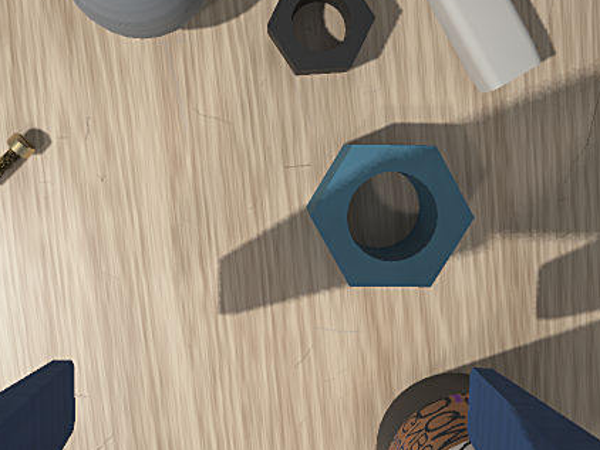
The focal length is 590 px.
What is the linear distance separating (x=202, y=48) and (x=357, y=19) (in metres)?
0.046

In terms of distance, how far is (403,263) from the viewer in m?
0.162

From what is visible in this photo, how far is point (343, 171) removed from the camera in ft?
0.516

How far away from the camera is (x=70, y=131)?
6.78 inches

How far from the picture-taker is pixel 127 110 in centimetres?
17.2

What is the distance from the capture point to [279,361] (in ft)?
0.610

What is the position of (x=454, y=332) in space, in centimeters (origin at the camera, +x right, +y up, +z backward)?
(4.8, -3.3, -18.7)

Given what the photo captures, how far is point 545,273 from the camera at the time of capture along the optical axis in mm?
185

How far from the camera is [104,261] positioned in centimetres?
17.9

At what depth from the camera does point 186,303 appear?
0.182 meters

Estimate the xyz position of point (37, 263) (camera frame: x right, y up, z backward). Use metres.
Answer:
(-0.080, -0.012, -0.178)
